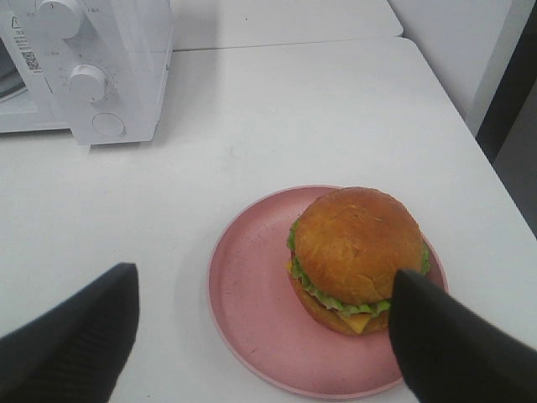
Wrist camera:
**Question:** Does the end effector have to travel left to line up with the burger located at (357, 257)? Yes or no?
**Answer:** No

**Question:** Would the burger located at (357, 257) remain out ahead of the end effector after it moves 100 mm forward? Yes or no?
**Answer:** Yes

